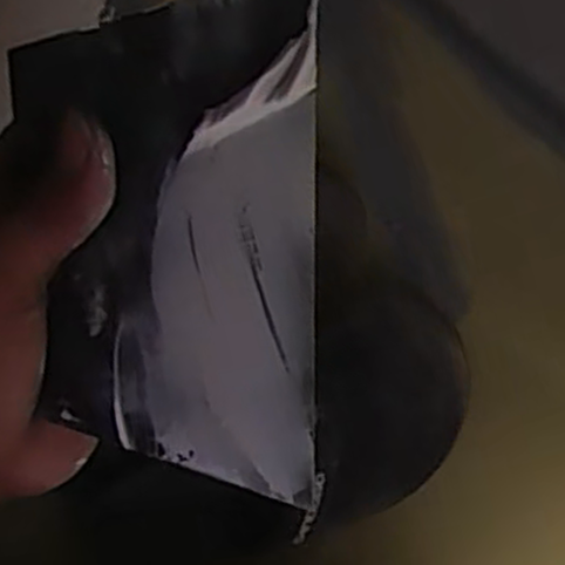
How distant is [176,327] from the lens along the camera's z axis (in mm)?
281

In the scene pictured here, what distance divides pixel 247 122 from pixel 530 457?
36.6cm

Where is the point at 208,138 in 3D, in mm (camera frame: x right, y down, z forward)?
(-21, -41, 267)

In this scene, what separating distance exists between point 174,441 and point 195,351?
0.030m

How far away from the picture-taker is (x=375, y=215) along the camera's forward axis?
57.2 cm

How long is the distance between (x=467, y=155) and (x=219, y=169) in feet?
0.910

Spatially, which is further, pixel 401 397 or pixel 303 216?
pixel 401 397

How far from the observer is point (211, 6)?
26.6 centimetres

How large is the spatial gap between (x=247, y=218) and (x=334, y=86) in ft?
0.926

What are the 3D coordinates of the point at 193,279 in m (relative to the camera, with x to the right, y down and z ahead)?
(-0.026, -0.001, 0.277)

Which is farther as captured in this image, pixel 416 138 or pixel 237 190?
pixel 416 138

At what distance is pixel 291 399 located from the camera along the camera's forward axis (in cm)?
26.7

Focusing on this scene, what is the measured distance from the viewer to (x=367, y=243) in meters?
0.583

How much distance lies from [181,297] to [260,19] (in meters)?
0.083

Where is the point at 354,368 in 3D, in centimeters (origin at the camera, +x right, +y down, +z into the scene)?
(4.3, 5.1, 53.8)

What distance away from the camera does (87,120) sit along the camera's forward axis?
0.902 feet

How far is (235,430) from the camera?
276mm

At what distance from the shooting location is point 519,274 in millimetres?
536

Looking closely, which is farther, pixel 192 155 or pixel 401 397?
pixel 401 397

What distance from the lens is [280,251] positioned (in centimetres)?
26.5

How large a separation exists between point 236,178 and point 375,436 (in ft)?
0.939
